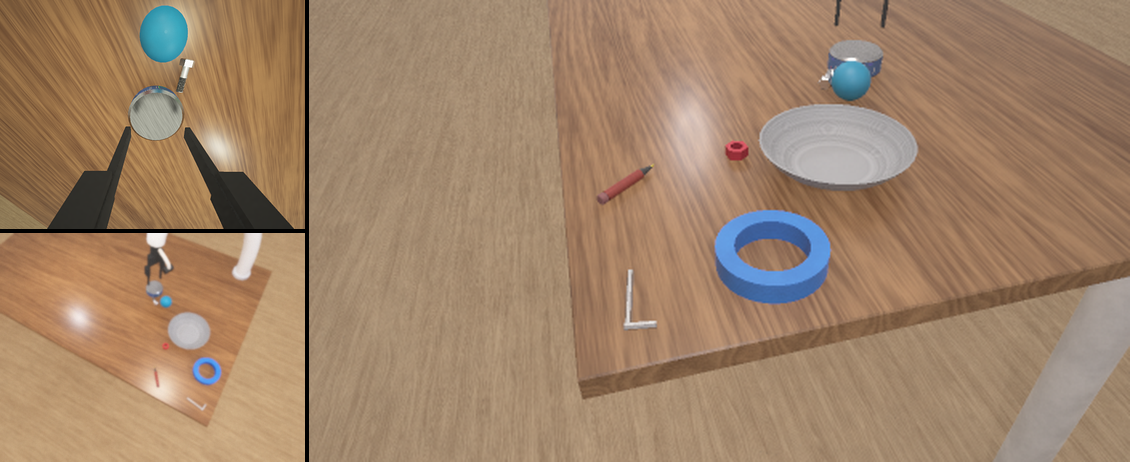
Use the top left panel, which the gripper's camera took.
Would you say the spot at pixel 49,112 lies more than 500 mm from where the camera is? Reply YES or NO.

NO

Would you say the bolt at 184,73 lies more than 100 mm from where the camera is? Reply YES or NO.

YES

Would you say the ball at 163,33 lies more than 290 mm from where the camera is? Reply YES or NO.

NO

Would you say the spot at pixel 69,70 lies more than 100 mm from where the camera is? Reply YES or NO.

YES

